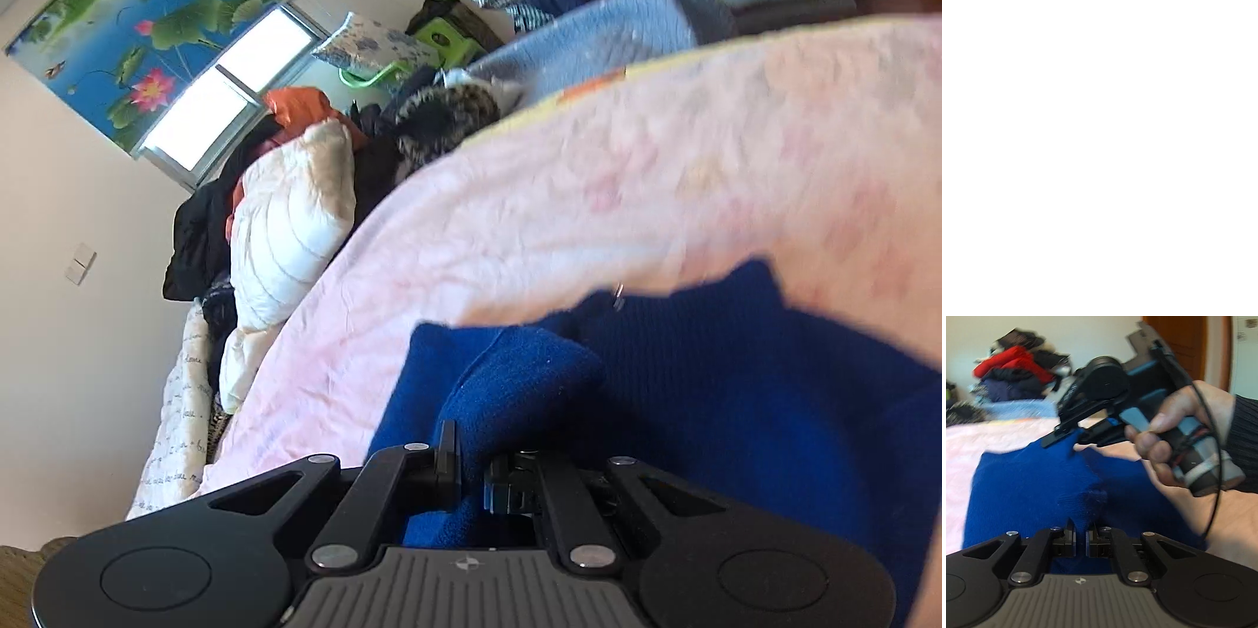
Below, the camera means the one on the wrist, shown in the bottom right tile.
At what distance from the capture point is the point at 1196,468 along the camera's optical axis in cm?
13.9

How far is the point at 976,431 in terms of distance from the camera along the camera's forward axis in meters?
0.468

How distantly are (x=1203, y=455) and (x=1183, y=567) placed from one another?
0.326 ft

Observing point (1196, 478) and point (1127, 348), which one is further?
point (1127, 348)

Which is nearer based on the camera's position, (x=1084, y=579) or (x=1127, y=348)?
(x=1084, y=579)

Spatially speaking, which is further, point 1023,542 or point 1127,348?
point 1127,348

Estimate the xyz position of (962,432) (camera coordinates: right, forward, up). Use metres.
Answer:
(-0.388, 0.449, 0.111)

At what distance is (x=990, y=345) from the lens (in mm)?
1677

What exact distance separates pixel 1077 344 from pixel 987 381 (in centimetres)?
105.1

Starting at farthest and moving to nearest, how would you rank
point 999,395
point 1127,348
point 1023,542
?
1. point 1127,348
2. point 999,395
3. point 1023,542

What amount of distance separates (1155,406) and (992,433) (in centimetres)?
44.9

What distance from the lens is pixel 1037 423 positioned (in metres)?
0.536

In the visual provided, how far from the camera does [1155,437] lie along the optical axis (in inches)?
6.23

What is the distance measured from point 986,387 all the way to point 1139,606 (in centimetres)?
168.4

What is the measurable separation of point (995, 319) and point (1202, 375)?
2551mm

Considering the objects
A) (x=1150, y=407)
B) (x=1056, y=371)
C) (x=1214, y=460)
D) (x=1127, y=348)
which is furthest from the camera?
(x=1127, y=348)

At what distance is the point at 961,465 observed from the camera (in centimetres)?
31.7

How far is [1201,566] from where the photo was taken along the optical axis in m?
0.063

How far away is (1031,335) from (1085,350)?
657 millimetres

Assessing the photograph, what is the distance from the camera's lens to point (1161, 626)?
3.8cm

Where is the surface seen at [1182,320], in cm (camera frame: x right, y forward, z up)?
(99.9, 165.8, 173.9)

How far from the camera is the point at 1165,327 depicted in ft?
5.623

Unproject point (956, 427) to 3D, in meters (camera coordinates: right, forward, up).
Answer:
(-0.427, 0.464, 0.134)
